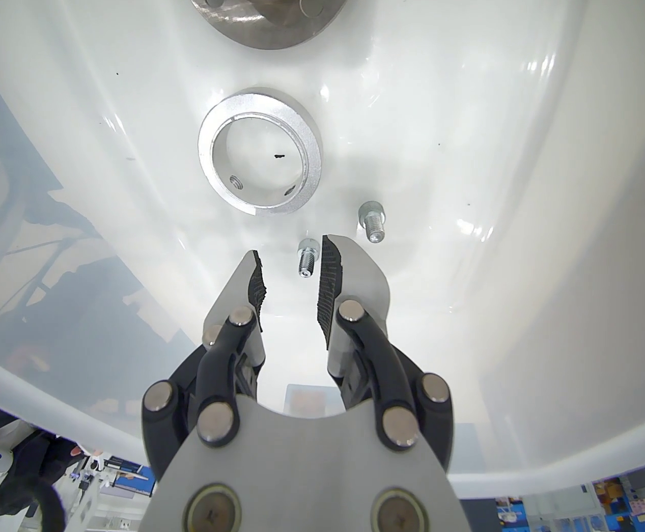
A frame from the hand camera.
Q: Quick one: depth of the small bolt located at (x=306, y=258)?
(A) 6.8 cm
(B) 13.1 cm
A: (B) 13.1 cm
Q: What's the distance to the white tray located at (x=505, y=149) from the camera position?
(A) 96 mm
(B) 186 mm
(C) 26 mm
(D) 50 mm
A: (A) 96 mm
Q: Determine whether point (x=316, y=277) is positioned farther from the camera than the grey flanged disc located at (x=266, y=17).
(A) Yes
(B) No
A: (A) Yes
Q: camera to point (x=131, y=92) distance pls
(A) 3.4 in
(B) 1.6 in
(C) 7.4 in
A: (A) 3.4 in
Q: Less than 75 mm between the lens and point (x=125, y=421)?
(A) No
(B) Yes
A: (A) No
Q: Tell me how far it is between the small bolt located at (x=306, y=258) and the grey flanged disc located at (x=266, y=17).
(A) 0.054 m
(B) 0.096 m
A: (B) 0.096 m
